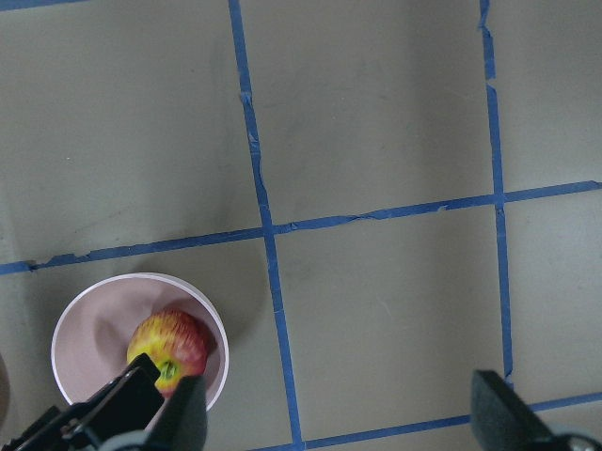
### Compare the bowl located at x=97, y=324 and the apple: which is nearer the fingertips?
The apple.

